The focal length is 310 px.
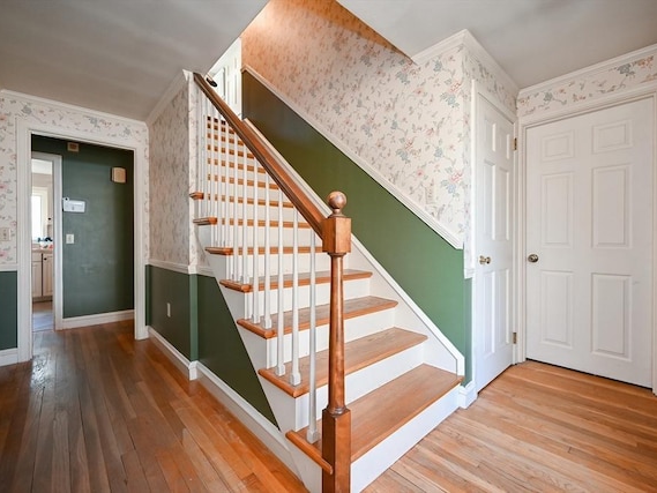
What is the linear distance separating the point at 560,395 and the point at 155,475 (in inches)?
88.4

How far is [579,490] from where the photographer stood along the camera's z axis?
1.19 meters

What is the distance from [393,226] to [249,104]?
2455 millimetres

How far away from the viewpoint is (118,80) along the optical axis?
2410 mm

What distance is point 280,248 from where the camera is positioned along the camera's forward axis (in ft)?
4.55

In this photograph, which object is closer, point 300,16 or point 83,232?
point 300,16

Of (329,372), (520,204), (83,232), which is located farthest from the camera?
(83,232)

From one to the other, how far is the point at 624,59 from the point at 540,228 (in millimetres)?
1170

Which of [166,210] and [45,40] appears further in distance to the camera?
[166,210]

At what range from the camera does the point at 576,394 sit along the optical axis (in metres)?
1.90

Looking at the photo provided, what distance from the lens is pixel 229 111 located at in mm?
1973

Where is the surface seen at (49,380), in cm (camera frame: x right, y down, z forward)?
(-197, 94, 227)

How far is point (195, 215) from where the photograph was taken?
2299 millimetres

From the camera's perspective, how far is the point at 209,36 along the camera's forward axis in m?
1.91

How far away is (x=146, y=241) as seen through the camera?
124 inches

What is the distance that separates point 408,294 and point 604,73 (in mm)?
1993

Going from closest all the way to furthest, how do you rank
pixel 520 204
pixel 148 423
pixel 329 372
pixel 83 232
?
pixel 329 372
pixel 148 423
pixel 520 204
pixel 83 232

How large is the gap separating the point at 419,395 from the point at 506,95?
2154 mm

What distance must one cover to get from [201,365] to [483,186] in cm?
225

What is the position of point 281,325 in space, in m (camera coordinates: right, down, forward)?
(-0.20, 0.34, 1.35)

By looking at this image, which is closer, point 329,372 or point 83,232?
point 329,372

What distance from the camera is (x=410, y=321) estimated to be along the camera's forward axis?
1.98m

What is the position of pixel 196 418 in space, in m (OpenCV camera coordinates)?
(-0.73, 0.95, 1.75)
